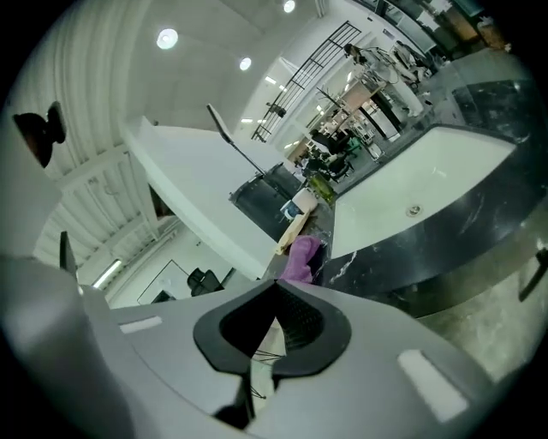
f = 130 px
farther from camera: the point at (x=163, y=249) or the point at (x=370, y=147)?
the point at (x=163, y=249)

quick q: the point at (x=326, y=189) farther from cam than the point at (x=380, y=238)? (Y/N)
Y

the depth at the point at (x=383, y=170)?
0.334 m

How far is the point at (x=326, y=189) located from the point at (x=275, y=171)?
1.636 m

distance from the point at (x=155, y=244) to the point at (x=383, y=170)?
4.397 m

